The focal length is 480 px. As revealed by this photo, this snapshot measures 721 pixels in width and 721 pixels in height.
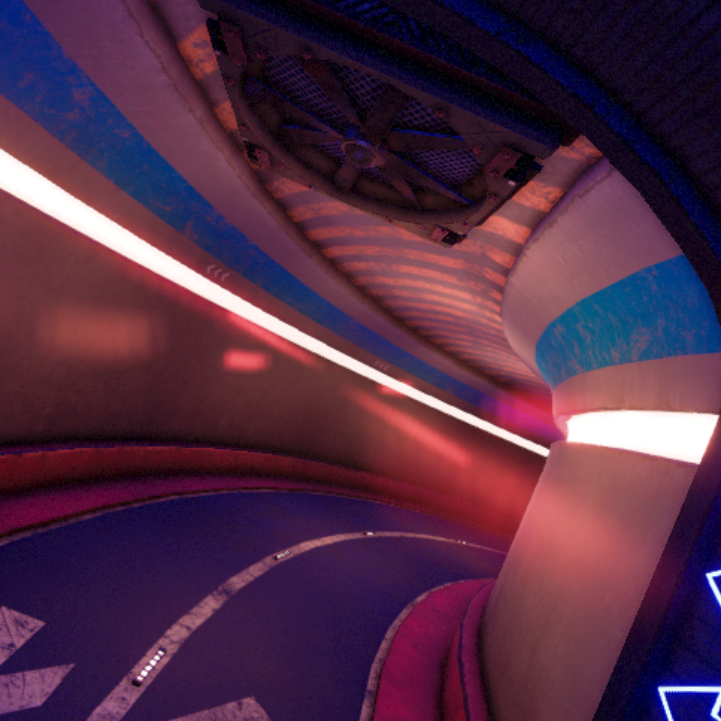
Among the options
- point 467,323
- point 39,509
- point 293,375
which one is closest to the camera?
point 39,509

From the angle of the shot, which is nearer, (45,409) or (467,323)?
(45,409)

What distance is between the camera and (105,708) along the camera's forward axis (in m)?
7.81

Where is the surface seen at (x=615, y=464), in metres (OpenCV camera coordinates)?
(5.01, 2.08, 9.71)

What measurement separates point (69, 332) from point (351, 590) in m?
12.8

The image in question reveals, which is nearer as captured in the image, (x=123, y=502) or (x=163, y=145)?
(x=163, y=145)

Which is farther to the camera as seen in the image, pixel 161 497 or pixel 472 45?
pixel 161 497

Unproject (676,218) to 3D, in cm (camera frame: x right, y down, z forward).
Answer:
(383, -171, 613)

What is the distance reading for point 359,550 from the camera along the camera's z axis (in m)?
21.7

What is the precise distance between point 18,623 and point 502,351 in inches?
988

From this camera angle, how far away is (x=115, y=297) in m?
15.1

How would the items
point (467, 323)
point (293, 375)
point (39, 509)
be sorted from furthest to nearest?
point (293, 375)
point (467, 323)
point (39, 509)

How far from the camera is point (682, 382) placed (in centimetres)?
795

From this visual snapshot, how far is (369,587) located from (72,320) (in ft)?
45.8

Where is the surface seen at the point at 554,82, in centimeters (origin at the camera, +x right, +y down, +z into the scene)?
(227, -326, 591)

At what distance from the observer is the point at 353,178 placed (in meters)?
10.9

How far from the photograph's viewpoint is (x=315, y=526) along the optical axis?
22.4 m

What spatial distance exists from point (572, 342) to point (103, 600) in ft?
42.4

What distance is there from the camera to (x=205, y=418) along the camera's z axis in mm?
22331

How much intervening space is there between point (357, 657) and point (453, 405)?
1090 inches

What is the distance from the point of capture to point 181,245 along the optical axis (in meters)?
16.4

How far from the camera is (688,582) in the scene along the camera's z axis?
19.2 feet

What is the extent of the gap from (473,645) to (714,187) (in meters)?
12.6
